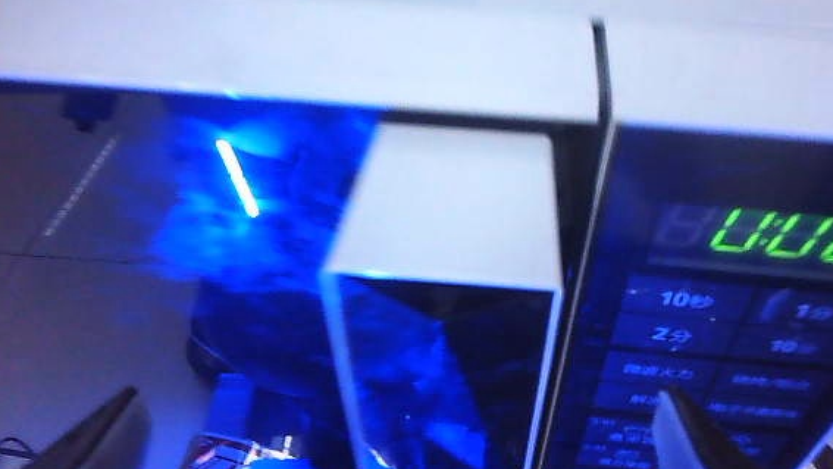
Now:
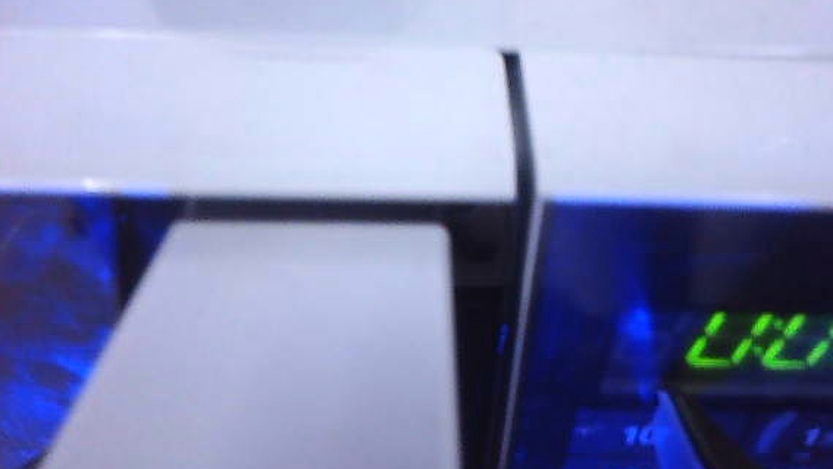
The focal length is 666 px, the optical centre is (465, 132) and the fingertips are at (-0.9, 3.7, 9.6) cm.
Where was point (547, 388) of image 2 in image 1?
[609, 258]
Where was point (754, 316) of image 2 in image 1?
[761, 214]
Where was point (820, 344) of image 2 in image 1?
[809, 240]
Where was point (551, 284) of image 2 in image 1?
[617, 182]
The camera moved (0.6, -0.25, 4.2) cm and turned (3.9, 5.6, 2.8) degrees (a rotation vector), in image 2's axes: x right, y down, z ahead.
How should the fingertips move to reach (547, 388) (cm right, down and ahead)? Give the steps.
In image 1: (609, 258)
Lens distortion: small
Without the rotation = (609, 258) rotated by (-3.9, -5.6, -2.8) degrees = (551, 297)
Disparity in y = 297 − 388 = -91 px
Pixels from centre = 297 − 132 = 165 px
Depth = (focal length × move down − pixels from centre × move ahead) ÷ disparity = (666 × (-0.25) − 165 × 4.2) ÷ (-91) = (-166.5 − 693) ÷ (-91) = -859.5 ÷ (-91) = 9.4 cm
Right of the camera = (x − centre x) × depth ÷ focal length = (547 − 465) × 9.4 ÷ 666 = 1.2 cm
Down from the camera = (y − centre y) × depth ÷ focal length = (388 − 132) × 9.4 ÷ 666 = 3.6 cm
Offset = (right, down, depth) − fingertips = (1.2, 3.6, 9.4) − (-0.9, 3.7, 9.6) = (2.1, -0.1, -0.2) cm
Between the fingers? maybe
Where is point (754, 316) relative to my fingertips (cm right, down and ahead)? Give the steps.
In image 1: (761, 214)
Lens distortion: small
Without the rotation = (761, 214) rotated by (-3.9, -5.6, -2.8) degrees = (693, 244)
Disparity in y = 244 − 316 = -72 px
Pixels from centre = 244 − 132 = 112 px
Depth = (focal length × move down − pixels from centre × move ahead) ÷ disparity = (666 × (-0.25) − 112 × 4.2) ÷ (-72) = (-166.5 − 470.4) ÷ (-72) = -636.9 ÷ (-72) = 8.8 cm
Right of the camera = (x − centre x) × depth ÷ focal length = (754 − 465) × 8.8 ÷ 666 = 3.8 cm
Down from the camera = (y − centre y) × depth ÷ focal length = (316 − 132) × 8.8 ÷ 666 = 2.4 cm
Offset = (right, down, depth) − fingertips = (3.8, 2.4, 8.8) − (-0.9, 3.7, 9.6) = (4.7, -1.3, -0.8) cm
Between the fingers? maybe
